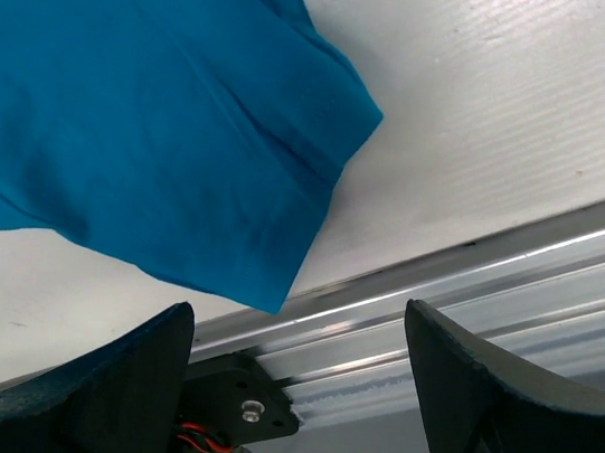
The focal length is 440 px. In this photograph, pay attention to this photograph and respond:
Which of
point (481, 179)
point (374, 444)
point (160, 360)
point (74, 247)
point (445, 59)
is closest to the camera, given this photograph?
point (160, 360)

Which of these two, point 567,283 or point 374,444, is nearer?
point 567,283

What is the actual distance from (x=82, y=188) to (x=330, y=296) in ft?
0.382

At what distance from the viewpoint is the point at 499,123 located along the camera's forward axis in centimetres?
14.8

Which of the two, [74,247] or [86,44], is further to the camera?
[74,247]

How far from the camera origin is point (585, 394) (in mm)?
70

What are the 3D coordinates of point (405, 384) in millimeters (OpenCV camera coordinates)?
(56, 86, 233)

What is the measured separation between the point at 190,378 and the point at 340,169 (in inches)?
6.07

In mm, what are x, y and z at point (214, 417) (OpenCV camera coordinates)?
(-55, 119, 271)

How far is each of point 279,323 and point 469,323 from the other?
92 millimetres

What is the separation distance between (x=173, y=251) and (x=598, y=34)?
0.572 feet

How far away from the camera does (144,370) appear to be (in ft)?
0.353

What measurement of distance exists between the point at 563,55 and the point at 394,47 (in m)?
0.053

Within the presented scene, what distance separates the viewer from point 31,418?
6.6cm

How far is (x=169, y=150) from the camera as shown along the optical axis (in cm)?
16.6

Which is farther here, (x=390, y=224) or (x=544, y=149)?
(x=390, y=224)

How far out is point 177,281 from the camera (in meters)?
0.200

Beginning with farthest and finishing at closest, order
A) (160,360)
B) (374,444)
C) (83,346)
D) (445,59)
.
(374,444)
(83,346)
(445,59)
(160,360)

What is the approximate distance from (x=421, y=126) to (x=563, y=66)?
0.048 m

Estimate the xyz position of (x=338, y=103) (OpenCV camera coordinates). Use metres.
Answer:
(0.012, -0.041, 0.146)

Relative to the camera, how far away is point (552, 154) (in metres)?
0.152

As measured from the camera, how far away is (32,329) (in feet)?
0.801

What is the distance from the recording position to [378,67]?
0.142m
